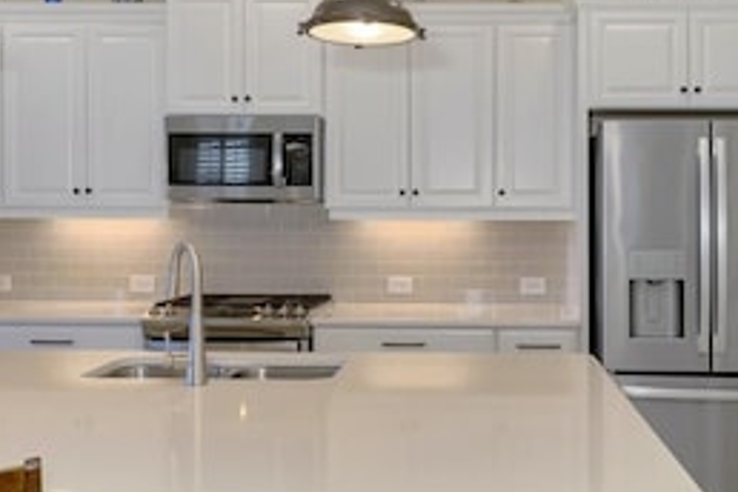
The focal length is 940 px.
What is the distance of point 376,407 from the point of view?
7.42ft

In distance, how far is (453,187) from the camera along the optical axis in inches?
179

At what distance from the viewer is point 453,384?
2539mm

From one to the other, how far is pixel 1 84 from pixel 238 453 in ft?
11.9

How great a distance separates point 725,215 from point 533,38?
4.13ft

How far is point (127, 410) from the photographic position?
7.38ft

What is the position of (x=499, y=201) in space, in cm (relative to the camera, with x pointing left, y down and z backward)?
(-64, -22, -453)

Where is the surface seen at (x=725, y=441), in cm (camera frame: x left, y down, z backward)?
(-157, 86, -402)

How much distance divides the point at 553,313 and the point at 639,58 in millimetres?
1296

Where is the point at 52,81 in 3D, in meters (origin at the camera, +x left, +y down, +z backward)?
(1.55, -0.82, -4.85)

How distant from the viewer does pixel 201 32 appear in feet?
15.3

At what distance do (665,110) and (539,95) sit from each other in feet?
1.98

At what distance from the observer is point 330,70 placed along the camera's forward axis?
15.1 ft

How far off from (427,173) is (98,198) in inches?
65.1

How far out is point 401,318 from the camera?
4.43m

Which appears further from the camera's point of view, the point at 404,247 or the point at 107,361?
the point at 404,247

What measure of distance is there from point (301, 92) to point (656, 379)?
84.6 inches

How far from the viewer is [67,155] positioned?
16.0ft

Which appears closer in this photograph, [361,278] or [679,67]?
[679,67]

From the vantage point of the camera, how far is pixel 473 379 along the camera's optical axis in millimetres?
2612

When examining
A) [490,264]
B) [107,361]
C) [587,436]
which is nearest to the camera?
[587,436]

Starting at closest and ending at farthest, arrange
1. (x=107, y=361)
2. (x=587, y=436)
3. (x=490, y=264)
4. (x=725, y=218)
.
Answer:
(x=587, y=436)
(x=107, y=361)
(x=725, y=218)
(x=490, y=264)

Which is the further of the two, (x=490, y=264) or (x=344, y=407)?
(x=490, y=264)
